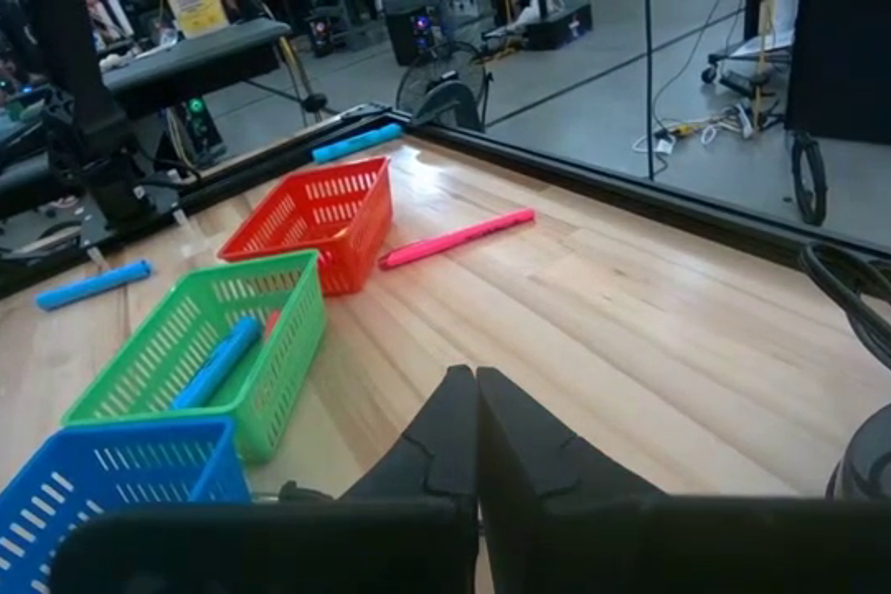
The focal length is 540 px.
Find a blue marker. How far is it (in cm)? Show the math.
Position in the image: (51, 299)
Edges: (39, 303), (150, 267)
Apparent span = sqrt((150 - 39)^2 + (303 - 267)^2) = 117 px
Actual span: about 12.2 cm
Depth = focal length * actual span / apparent span = 540 * 12.2 / 117 = 56.3 cm
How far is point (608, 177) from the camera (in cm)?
45.4
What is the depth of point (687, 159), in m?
2.269
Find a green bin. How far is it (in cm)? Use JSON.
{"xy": [220, 294], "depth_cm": 40.8}
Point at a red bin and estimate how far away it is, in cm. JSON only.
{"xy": [322, 213], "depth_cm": 53.6}
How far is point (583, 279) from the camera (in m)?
0.367
